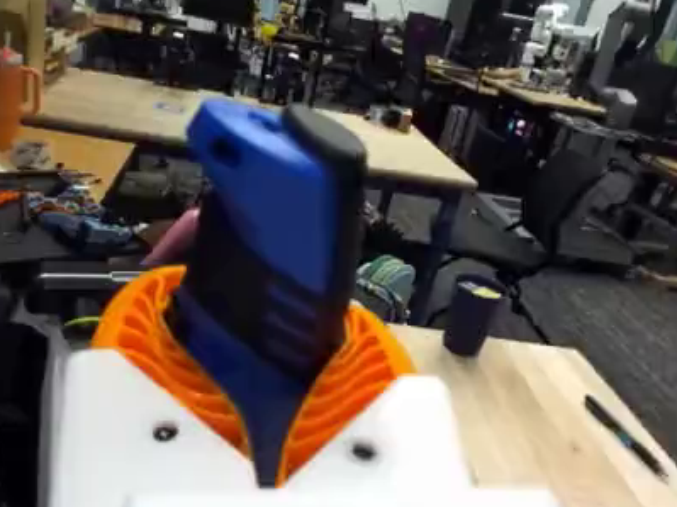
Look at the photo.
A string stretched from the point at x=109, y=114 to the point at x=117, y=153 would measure 0.31 meters.
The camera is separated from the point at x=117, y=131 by 1.79 meters.
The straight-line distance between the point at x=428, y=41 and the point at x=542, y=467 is 4.28 meters.
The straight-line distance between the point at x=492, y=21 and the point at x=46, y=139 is 4.15 meters.
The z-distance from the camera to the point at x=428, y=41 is 4.61 meters.
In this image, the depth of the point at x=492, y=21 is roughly 4.97 meters.
